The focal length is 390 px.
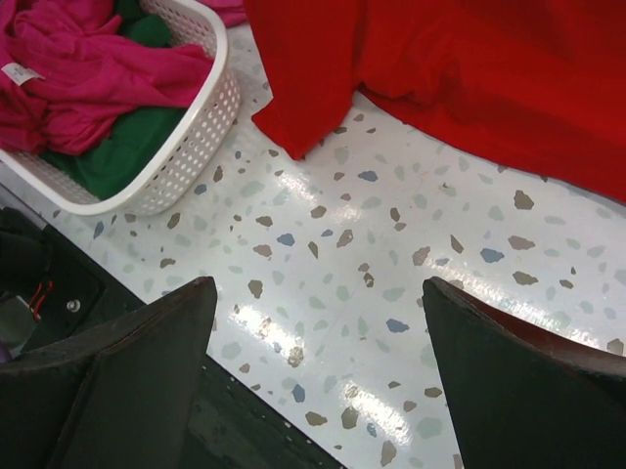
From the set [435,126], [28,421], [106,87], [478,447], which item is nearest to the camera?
[28,421]

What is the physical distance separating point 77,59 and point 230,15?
0.179 metres

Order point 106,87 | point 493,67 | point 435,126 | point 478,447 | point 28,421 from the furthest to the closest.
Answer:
point 106,87 > point 435,126 > point 493,67 > point 478,447 > point 28,421

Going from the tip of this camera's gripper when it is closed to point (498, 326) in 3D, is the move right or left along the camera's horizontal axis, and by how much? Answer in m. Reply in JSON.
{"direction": "right", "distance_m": 0.044}

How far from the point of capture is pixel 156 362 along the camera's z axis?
0.319 ft

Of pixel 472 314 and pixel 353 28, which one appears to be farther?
pixel 353 28

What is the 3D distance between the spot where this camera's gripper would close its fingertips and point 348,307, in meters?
0.211

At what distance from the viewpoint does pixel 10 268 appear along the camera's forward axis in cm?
39.7

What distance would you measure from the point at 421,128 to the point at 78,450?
368 millimetres

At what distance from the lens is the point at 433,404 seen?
31.7 centimetres

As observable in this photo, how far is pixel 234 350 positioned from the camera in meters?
0.373

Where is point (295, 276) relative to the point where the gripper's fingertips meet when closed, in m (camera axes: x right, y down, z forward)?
(-0.023, 0.017, 0.225)

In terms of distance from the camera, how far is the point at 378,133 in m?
0.389

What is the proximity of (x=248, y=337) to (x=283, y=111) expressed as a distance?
21.2 centimetres

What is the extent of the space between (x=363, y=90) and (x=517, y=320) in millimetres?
350

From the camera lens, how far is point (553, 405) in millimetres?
67

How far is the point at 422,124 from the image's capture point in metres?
0.374

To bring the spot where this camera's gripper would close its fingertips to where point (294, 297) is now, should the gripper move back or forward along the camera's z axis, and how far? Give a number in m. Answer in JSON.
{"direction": "forward", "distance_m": 0.220}

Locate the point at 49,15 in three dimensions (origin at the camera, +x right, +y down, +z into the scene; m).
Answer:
(-0.290, -0.241, 0.406)

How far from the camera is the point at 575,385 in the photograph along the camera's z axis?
6.1 cm

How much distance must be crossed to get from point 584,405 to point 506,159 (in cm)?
32.5

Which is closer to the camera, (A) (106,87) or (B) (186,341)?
(B) (186,341)

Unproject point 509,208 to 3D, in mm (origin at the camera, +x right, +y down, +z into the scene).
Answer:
(167, -28, 339)

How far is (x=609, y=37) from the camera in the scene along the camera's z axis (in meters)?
0.306

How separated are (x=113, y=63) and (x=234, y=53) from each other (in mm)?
136

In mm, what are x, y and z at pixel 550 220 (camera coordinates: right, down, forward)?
(197, -17, 328)

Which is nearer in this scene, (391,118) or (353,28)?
(353,28)
